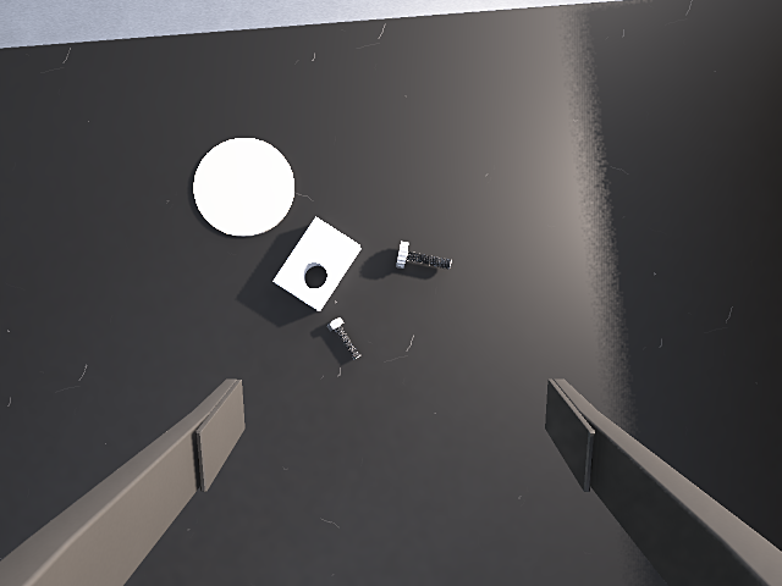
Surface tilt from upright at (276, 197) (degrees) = 90
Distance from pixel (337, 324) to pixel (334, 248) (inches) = 3
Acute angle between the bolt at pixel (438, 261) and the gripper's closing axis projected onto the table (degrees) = 11
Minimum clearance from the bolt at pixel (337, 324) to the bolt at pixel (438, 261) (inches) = 3
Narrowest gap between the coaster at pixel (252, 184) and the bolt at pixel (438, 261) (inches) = 4
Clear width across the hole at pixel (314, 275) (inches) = 1
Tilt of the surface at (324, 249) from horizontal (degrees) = 0
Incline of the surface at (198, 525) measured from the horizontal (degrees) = 0
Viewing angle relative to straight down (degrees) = 4
